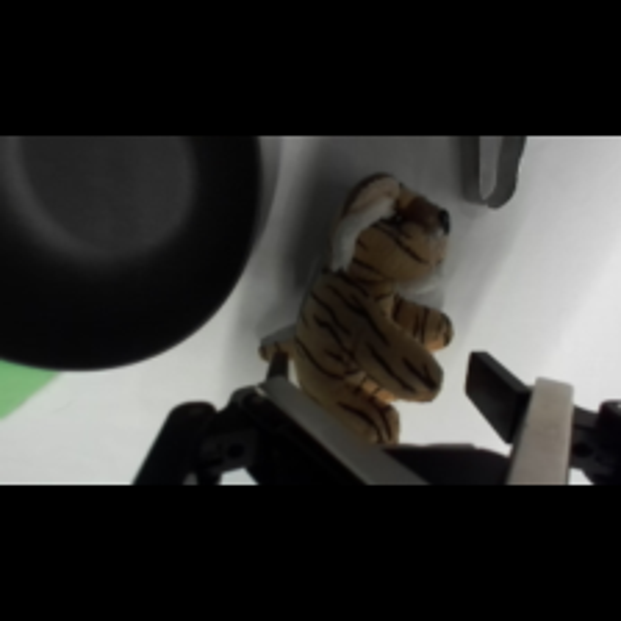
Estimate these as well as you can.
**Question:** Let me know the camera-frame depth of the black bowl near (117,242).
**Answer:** Approximately 19.9 centimetres.

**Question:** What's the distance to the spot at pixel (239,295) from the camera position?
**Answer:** 21.8 centimetres or so.

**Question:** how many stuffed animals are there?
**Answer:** there's just one stuffed animal.

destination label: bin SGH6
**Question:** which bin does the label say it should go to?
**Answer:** bin SGH6

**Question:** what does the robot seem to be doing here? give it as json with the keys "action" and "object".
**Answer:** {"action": "reaching to grasp", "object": "plush tiger"}

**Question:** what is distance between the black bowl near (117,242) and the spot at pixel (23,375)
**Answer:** About 10.1 centimetres.

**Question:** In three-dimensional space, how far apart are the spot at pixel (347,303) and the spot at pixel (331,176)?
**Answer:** The distance is about 7.9 centimetres.

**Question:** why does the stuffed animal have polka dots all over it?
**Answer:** it doesn't have polka dots, it has dark stripes.

